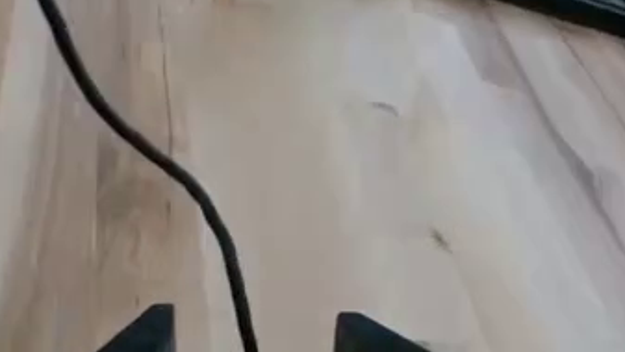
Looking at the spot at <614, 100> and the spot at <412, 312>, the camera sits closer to the spot at <412, 312>.
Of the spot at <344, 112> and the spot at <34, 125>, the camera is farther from the spot at <344, 112>.
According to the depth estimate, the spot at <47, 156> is 238 mm from the camera.
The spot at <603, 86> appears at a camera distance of 530 mm.
